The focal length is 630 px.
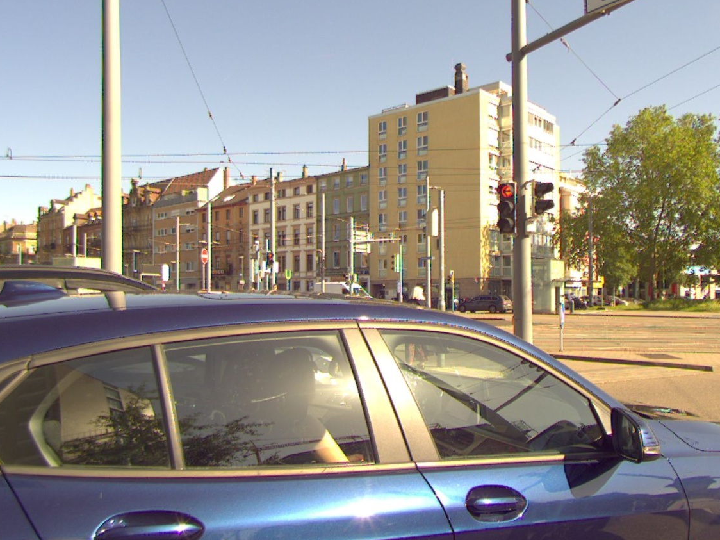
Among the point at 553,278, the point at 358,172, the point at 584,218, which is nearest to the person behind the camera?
the point at 553,278

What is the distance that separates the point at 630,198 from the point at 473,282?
17.9 meters

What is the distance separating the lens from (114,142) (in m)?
8.57

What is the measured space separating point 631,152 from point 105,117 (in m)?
66.1

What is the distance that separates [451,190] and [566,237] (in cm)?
1321

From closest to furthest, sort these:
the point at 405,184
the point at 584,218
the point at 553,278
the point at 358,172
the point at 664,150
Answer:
the point at 553,278
the point at 664,150
the point at 584,218
the point at 405,184
the point at 358,172

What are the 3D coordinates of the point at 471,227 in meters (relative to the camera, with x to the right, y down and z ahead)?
(12.05, -4.37, 68.65)

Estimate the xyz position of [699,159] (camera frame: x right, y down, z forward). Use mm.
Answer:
(30594, -9524, 57841)

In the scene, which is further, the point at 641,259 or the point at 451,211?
the point at 641,259

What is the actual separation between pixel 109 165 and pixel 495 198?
5.94 meters

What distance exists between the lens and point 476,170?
68450 millimetres

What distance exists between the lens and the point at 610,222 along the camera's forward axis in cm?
6421

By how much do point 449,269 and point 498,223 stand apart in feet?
198

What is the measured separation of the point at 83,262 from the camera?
450 cm

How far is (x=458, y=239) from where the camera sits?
69735mm

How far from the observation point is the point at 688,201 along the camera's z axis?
6013 cm

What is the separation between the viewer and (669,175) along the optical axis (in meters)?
59.3

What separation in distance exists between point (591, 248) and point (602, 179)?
36.1 feet

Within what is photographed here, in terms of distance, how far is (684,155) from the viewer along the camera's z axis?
5783 cm

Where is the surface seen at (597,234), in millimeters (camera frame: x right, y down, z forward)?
(23501, -3291, 63096)

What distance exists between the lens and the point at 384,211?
76528mm

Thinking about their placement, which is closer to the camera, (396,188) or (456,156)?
(456,156)
